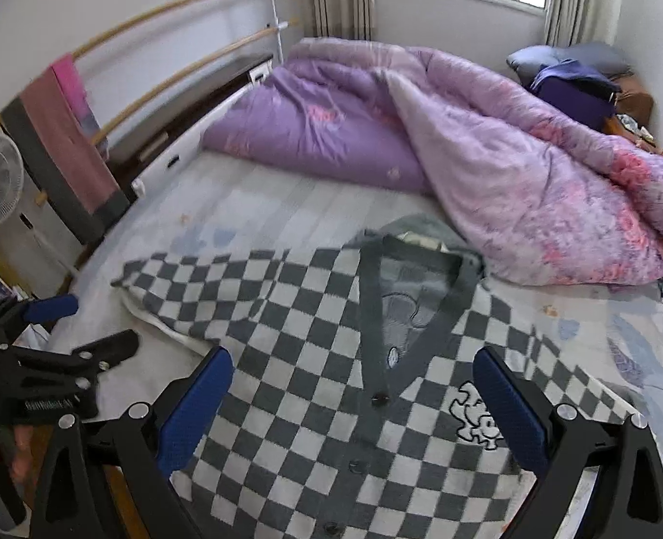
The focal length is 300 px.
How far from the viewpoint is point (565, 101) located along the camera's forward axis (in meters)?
1.112

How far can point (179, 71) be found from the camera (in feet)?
5.226

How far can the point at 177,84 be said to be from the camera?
1.649m

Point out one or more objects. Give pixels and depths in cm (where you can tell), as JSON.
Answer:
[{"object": "towel rack", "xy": [125, 114], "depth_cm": 137.3}, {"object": "bed", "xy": [641, 338]}, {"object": "grey-and-white checkered cardigan", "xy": [331, 377], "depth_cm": 47.1}]

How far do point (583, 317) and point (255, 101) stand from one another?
3.657ft

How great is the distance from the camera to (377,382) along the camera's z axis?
0.457m

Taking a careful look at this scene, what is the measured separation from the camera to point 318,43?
967 millimetres

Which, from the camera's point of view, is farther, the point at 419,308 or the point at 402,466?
the point at 419,308

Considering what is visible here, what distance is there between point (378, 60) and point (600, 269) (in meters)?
0.998

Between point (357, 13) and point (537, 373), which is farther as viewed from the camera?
point (357, 13)

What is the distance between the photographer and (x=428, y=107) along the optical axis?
650 millimetres

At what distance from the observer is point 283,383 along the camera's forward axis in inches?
18.61

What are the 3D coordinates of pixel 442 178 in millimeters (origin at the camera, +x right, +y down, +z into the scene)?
(243, -201, 602)

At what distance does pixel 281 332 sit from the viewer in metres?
0.526

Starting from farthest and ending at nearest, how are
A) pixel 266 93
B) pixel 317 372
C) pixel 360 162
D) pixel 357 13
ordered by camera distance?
pixel 357 13, pixel 266 93, pixel 360 162, pixel 317 372

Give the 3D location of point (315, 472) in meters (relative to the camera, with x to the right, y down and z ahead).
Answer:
(-0.030, 0.310, 0.381)

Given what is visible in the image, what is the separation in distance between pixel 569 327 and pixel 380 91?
795 mm

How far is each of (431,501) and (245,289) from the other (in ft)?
1.701
